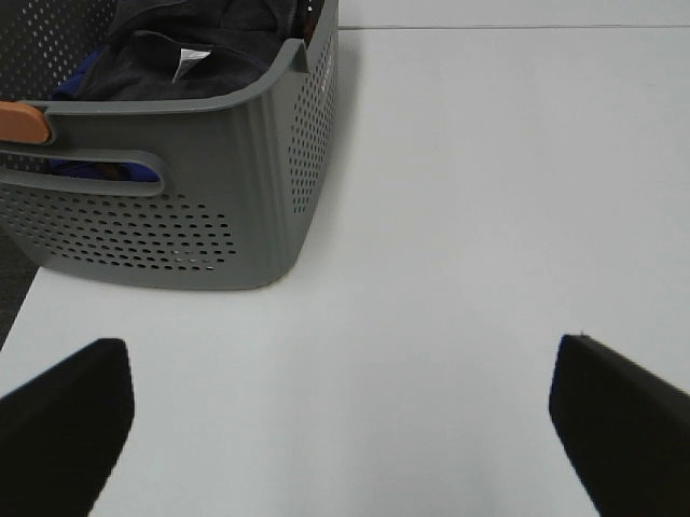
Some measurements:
Q: Looking at the image, how far left or right of the fingertips is the bunched dark towel @ x=195, y=49 (cm)?
A: Roughly 12.2 centimetres left.
Q: In the direction the gripper is pointing, how far off is the bunched dark towel @ x=195, y=49 (cm)?
A: 39.1 centimetres in the pointing direction.
Q: wrist camera vertical offset from the gripper axis to the bunched dark towel @ x=195, y=49
(in cm)
A: I'd say 5.9 centimetres up.
